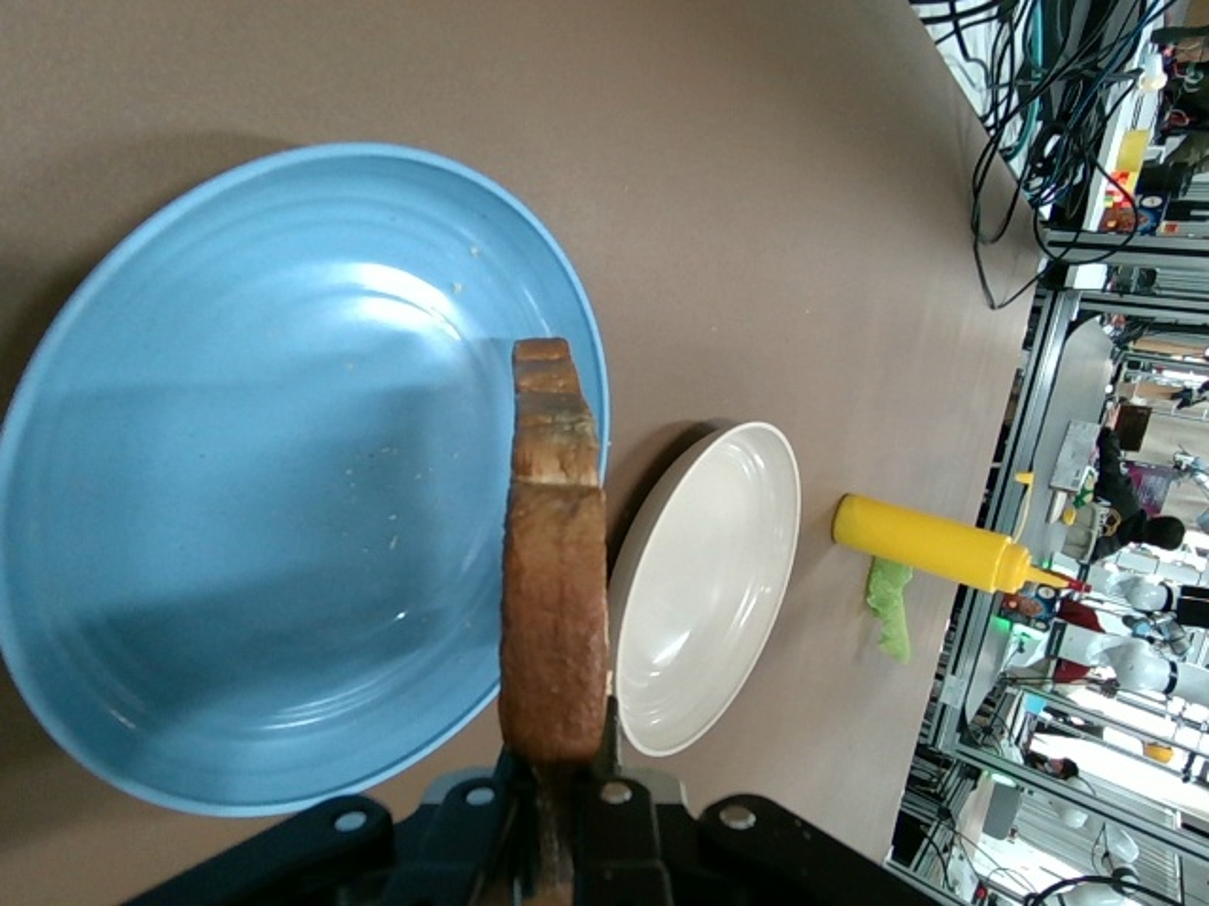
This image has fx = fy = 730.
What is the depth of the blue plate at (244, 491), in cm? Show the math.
True size ≈ 18.8 cm
Edge pixels: (133, 795), (440, 157)
Apparent size = sqrt((440 - 133)^2 + (795 - 157)^2) = 708 px
Distance from the camera = focal length * true size / apparent size = 730 * 18.8 / 708 = 19.4 cm
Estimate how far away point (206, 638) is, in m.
0.206
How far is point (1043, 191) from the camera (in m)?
1.041
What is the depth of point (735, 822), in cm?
10.7
